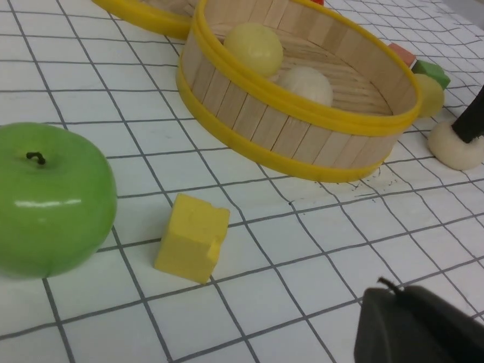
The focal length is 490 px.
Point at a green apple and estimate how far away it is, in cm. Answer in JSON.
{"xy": [34, 183], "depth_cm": 22.4}
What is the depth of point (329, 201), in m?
0.40
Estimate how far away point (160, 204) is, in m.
0.34
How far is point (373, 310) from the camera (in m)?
0.11
